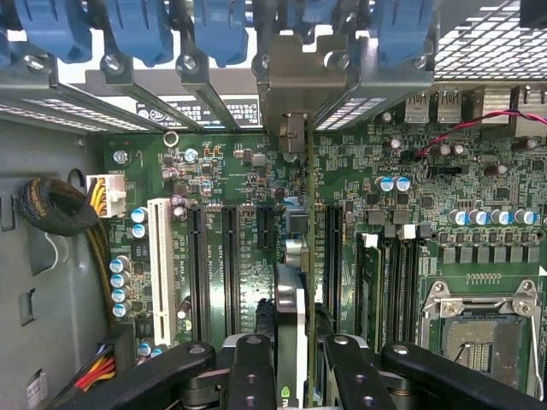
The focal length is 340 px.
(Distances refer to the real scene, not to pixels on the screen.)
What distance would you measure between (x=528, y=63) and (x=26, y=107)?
0.633 ft

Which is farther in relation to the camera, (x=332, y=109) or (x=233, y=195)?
(x=233, y=195)

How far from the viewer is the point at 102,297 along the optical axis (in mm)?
205

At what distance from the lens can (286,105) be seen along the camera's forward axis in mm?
117

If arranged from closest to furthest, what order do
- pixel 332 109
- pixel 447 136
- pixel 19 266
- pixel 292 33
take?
pixel 292 33
pixel 332 109
pixel 19 266
pixel 447 136

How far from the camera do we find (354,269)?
0.678ft

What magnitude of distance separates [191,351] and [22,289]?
0.097 m

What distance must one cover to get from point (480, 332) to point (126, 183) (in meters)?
0.238

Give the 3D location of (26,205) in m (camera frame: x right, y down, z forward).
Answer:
(-0.102, -0.001, 0.138)

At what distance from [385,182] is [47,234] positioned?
17.8 centimetres

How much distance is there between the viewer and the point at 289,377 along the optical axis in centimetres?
12.7

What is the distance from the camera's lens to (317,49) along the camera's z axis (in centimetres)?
8.7

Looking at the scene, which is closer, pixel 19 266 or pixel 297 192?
pixel 19 266

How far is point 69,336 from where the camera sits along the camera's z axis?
0.576ft

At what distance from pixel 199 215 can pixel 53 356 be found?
0.331ft

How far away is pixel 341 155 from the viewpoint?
200mm

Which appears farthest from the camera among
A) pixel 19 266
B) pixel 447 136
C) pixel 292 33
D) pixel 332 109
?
pixel 447 136

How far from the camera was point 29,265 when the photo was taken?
148mm

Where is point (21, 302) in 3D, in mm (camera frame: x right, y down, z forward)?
(-108, 41, 143)

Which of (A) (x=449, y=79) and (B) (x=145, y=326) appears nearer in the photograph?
(A) (x=449, y=79)

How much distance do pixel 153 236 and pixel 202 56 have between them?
12.9cm

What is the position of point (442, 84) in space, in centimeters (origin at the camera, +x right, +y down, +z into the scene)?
(8.5, -6.2, 16.7)

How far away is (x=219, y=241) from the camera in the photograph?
205 mm
